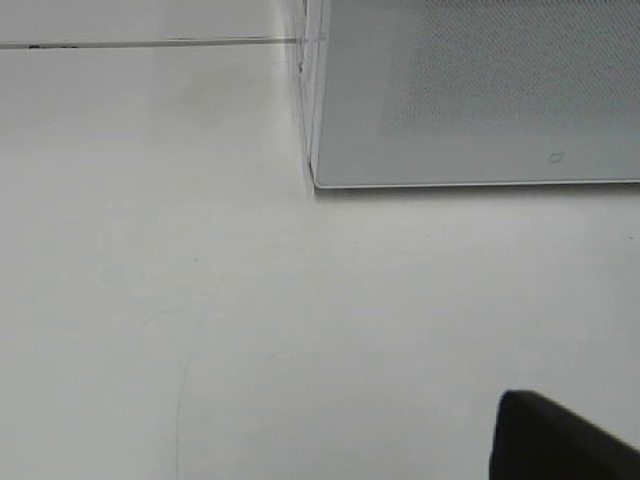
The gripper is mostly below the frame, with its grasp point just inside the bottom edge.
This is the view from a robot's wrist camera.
The microwave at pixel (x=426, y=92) is the target. How far do I shift sideways and vertically to align?
a. left by 14 centimeters, down by 4 centimeters
b. right by 14 centimeters, down by 4 centimeters
c. left by 14 centimeters, up by 4 centimeters
d. right by 14 centimeters, up by 4 centimeters
d

Robot, how far forward along the approach axis is the microwave from your fingertips?
a. 20 centimeters
b. 39 centimeters
b

